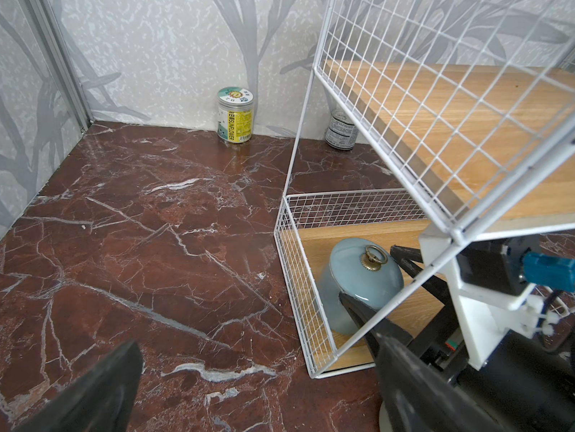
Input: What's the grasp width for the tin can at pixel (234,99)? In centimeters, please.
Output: around 7.8 centimeters
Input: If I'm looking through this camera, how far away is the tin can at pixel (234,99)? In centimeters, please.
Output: around 50.4 centimeters
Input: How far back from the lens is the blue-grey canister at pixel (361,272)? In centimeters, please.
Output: around 25.3 centimeters
